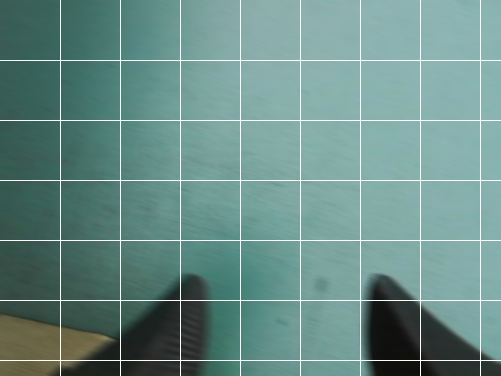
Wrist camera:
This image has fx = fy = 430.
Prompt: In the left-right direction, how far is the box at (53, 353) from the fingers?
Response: It's 14.6 cm to the left.

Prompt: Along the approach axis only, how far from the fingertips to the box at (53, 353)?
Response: Close to 12.3 cm.

